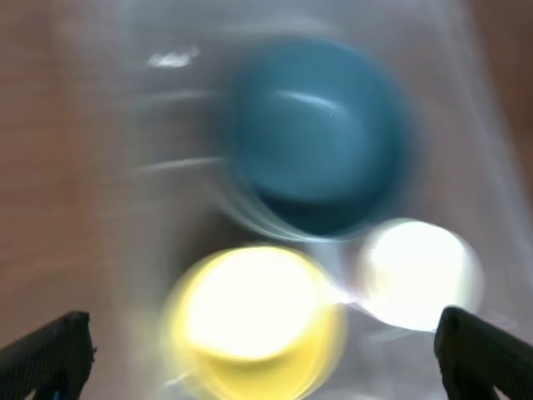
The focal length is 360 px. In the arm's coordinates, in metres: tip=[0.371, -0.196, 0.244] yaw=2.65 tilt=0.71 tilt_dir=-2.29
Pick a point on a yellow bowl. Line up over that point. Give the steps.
Yellow bowl: pixel (282, 377)
Where the gripper would land: (207, 300)
Error right in the picture: about 0.063 m
Error up in the picture: about -0.060 m
Picture right, in the arm's axes = (cos(yaw), sin(yaw)) = (cos(2.65), sin(2.65)) = (-0.882, 0.472)
Picture up, in the arm's axes = (-sin(yaw), cos(yaw)) = (-0.472, -0.882)
Move = error right * picture right + error up * picture up = 0.063 * (-0.882, 0.472) + (-0.060) * (-0.472, -0.882) = (-0.027, 0.083) m
Target = tip + move = (0.371, -0.196) + (-0.027, 0.083) = (0.344, -0.113) m
Distance to move = sqrt((-0.027)^2 + 0.083^2) = 0.087 m
Lined up before moving (within 0.02 m)? 0.087 >= 0.02, so no
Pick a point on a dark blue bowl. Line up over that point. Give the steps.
Dark blue bowl: pixel (319, 135)
Where the gripper would land: (207, 300)
Error right in the picture: about 0.103 m
Error up in the picture: about 0.157 m
Picture right, in the arm's axes = (cos(yaw), sin(yaw)) = (cos(2.65), sin(2.65)) = (-0.882, 0.472)
Picture up, in the arm's axes = (-sin(yaw), cos(yaw)) = (-0.472, -0.882)
Move = error right * picture right + error up * picture up = 0.103 * (-0.882, 0.472) + 0.157 * (-0.472, -0.882) = (-0.165, -0.090) m
Target = tip + move = (0.371, -0.196) + (-0.165, -0.090) = (0.206, -0.286) m
Distance to move = sqrt((-0.165)^2 + (-0.090)^2) = 0.188 m
Lined up before moving (within 0.02 m)? 0.188 >= 0.02, so no
